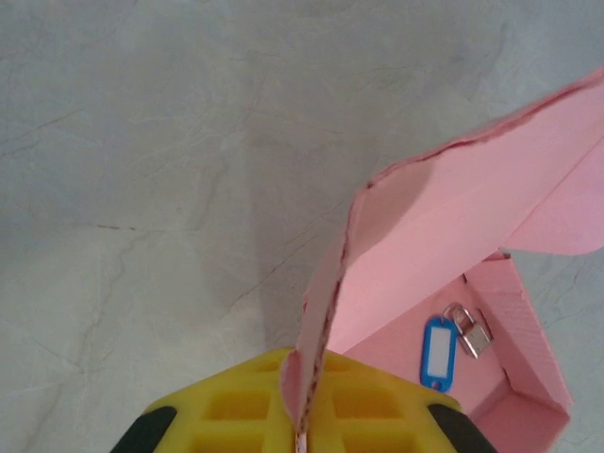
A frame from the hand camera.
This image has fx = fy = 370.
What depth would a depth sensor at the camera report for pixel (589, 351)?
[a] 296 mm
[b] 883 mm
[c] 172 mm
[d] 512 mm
a
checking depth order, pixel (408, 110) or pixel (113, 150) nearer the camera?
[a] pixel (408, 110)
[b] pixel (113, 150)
b
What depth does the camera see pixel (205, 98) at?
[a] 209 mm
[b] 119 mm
a
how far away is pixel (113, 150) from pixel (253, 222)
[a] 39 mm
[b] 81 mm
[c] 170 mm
b
